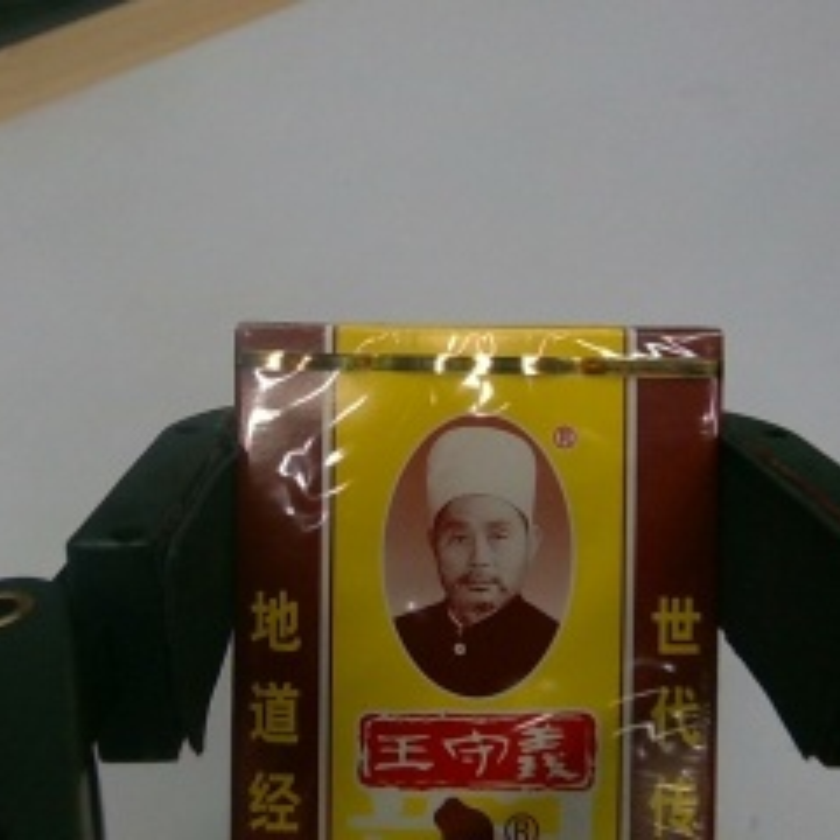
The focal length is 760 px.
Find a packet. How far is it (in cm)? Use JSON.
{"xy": [474, 666], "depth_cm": 8.2}
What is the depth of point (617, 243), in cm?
25.3
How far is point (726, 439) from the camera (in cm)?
8.3
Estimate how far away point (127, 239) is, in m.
0.256
